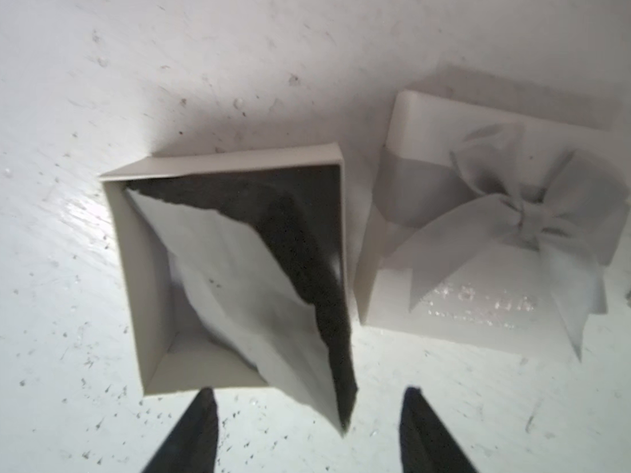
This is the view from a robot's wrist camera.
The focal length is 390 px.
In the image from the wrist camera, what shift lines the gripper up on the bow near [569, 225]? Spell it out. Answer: seventy-eight millimetres to the right, then twenty-seven millimetres up
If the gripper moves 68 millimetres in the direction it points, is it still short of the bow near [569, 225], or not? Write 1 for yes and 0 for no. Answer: 0
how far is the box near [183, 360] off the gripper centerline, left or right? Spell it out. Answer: forty-six millimetres to the left
